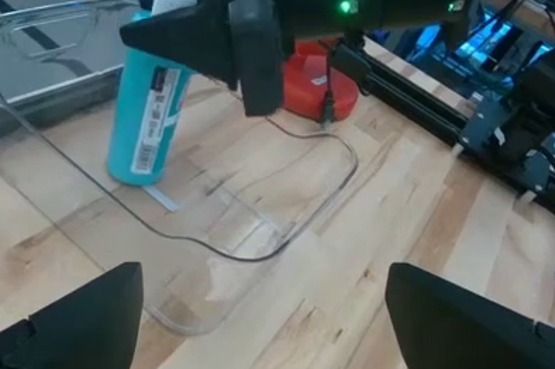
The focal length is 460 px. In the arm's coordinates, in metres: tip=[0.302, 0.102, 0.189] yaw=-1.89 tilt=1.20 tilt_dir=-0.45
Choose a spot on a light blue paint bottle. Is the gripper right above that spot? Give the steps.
Light blue paint bottle: pixel (154, 75)
Going straight down, the gripper lands: below the picture
Gap right in the picture ≈ -0.043 m
Gap up in the picture ≈ 0.223 m
Picture right, in the arm's axes = (cos(yaw), sin(yaw)) = (cos(-1.89), sin(-1.89)) = (-0.314, -0.949)
Picture up, in the arm's axes = (-sin(yaw), cos(yaw)) = (0.949, -0.314)
Move = gap right * picture right + gap up * picture up = -0.043 * (-0.314, -0.949) + 0.223 * (0.949, -0.314) = (0.225, -0.029) m
Target = tip + move = (0.302, 0.102) + (0.225, -0.029) = (0.527, 0.073) m
Length of the move = sqrt(0.225^2 + (-0.029)^2) = 0.227 m
Lined up (within 0.02 m)? 0.227 >= 0.02, so no
